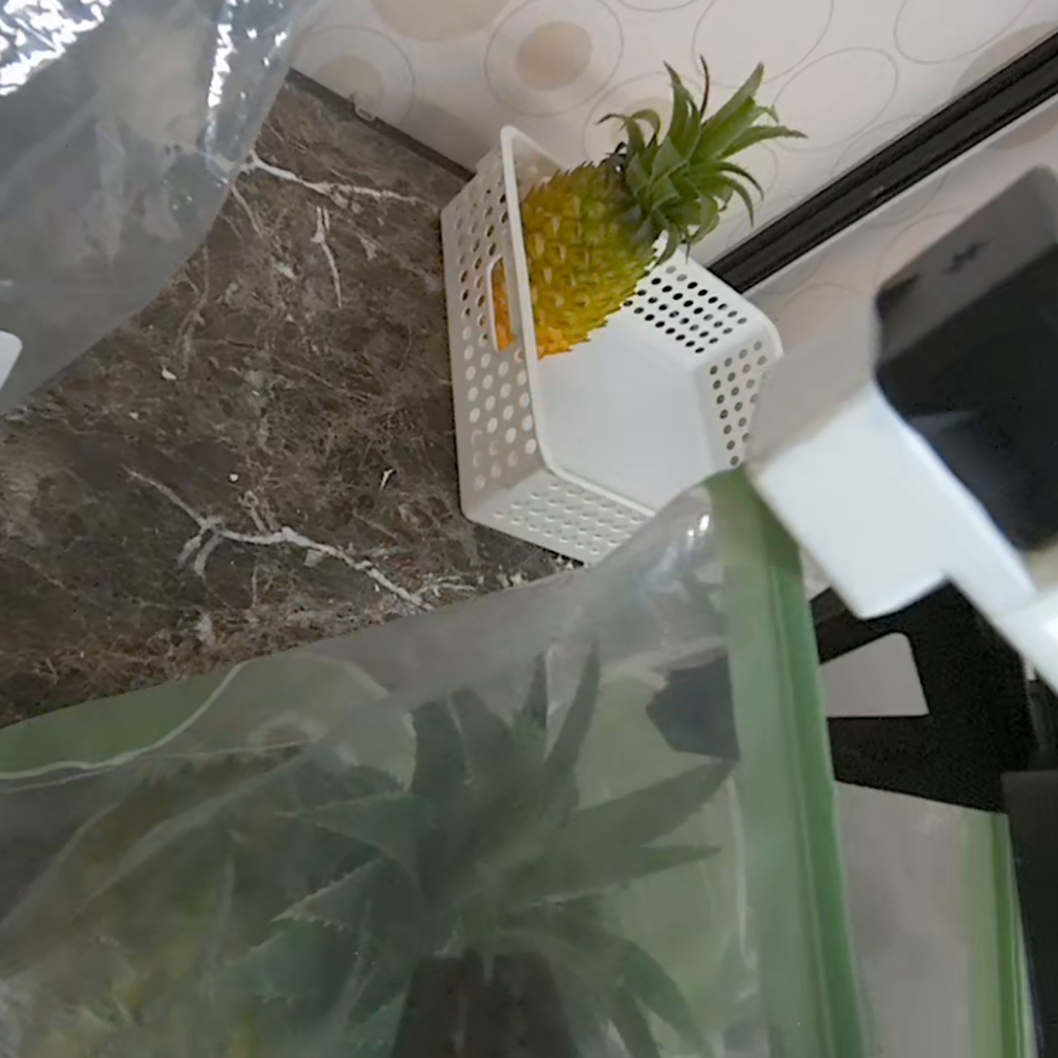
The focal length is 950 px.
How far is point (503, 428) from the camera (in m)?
0.565
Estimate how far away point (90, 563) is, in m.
0.404
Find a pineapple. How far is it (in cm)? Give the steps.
Location: (635, 205)
Endpoints: (529, 281), (756, 100)
Apparent span = √((756 - 529)² + (281 - 100)²) = 290 px
Physical span ≈ 16.7 cm
Depth = focal length · physical span / apparent span = 950 · 16.7 / 290 = 54.7 cm
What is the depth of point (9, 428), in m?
0.404
